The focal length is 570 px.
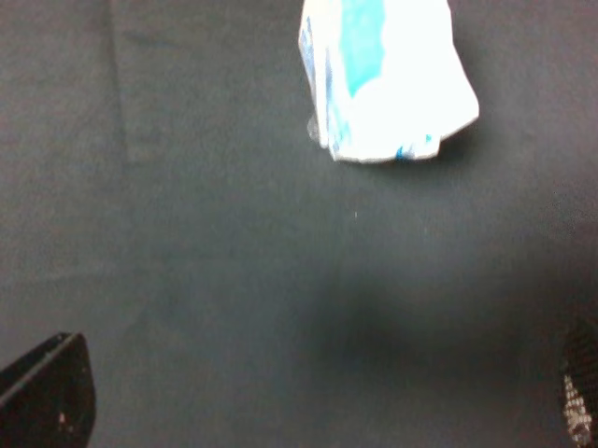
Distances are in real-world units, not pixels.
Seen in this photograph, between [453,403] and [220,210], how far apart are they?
6.61 inches

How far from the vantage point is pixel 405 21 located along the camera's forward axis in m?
0.196

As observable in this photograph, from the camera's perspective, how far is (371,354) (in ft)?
1.031

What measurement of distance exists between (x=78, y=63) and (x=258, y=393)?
19.7 centimetres

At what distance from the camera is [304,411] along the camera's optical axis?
1.034 feet

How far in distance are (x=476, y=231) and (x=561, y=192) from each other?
0.165 feet

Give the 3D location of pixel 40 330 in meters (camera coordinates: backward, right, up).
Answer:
(-0.302, -0.135, -0.058)

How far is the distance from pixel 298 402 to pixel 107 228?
0.458 ft

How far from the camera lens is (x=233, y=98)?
0.298 meters

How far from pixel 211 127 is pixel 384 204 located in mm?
101

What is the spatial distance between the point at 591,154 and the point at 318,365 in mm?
188

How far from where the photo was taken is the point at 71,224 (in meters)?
0.298

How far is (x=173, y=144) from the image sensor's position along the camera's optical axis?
298 millimetres

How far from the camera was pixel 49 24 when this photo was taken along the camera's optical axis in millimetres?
289

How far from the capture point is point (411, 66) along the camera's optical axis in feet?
0.651

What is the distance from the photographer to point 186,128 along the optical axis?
29.7cm

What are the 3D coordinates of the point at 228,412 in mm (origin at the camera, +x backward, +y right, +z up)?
(-313, -38, -105)

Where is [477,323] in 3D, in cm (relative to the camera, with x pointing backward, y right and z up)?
(-31.6, 9.9, -5.7)
